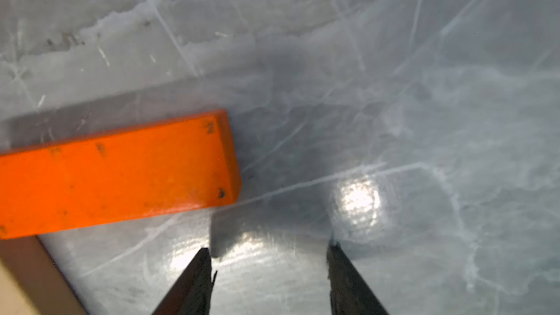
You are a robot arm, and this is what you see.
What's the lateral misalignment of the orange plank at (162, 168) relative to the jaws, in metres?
Roughly 0.037 metres left for the orange plank at (162, 168).

